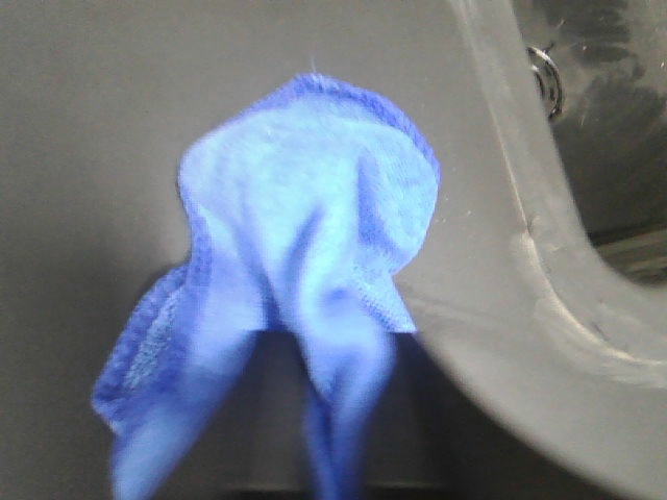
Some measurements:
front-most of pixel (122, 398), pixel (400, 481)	pixel (400, 481)
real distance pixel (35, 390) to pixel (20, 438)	12 millimetres
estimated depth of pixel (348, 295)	118 millimetres
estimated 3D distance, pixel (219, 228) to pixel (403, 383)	85 millimetres
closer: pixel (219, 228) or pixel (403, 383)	pixel (403, 383)
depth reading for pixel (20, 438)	133 millimetres
